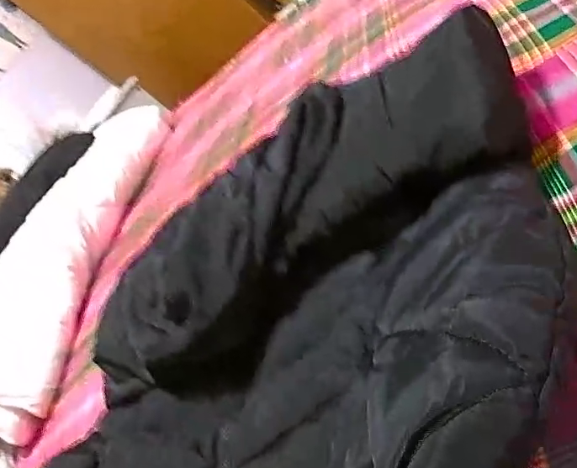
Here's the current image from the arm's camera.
(1) The surface at (390, 115) from the surface at (276, 94), distance? Answer in a sentence.
Solution: I'd say 22.6 in.
(2) Tell me how far into the scene the surface at (91, 286) sits, measured from the camera. Tell me briefly.
Solution: 43.7 in.
(3) From the surface at (247, 54), how far is the surface at (91, 286)? Tell me briefly.
Solution: Looks like 28.2 in.
(4) For this photo, is the surface at (276, 94) or the surface at (296, 302) closer to the camera? Answer in a sentence.
Solution: That would be the surface at (296, 302).
(5) how far apart the surface at (542, 127) and the surface at (296, 302)
Tell me briefly.
Solution: Roughly 8.6 in in a straight line.
(6) distance camera the surface at (542, 127)
Tell me briefly.
Solution: Maybe 13.3 in.
